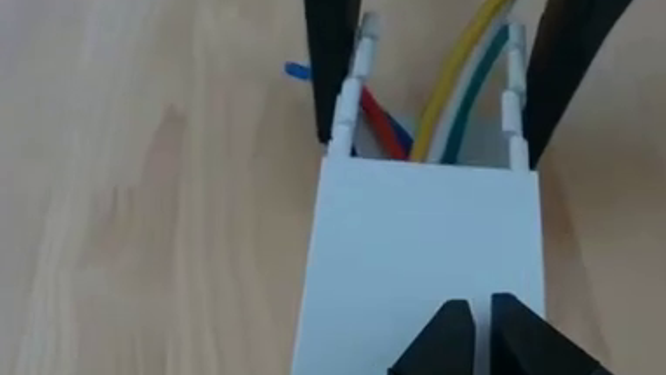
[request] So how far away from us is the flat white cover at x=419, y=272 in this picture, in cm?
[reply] 11.5 centimetres
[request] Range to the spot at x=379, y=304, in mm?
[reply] 112 millimetres
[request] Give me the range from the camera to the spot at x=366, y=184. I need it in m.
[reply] 0.131 metres
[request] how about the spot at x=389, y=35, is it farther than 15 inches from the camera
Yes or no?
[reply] No
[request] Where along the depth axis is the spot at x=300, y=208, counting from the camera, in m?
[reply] 0.195 metres
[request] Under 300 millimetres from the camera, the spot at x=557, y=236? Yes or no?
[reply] Yes
